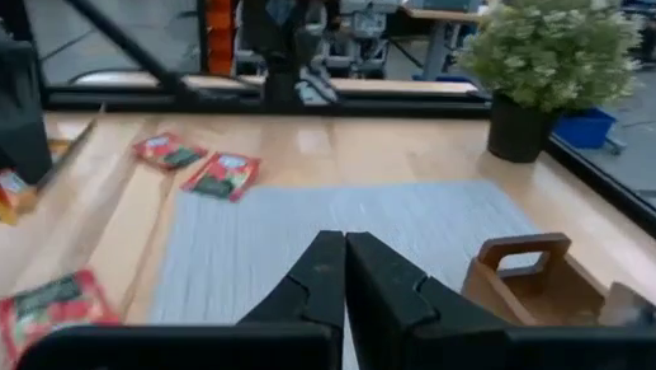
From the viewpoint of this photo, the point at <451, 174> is 50.5 centimetres away.
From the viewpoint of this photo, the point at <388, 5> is 194.7 centimetres away.
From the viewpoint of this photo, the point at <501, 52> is 45.9 centimetres away.
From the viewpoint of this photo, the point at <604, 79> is 43.8 centimetres away.
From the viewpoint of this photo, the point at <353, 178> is 48.1 centimetres away.
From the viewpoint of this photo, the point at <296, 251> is 36.6 centimetres away.
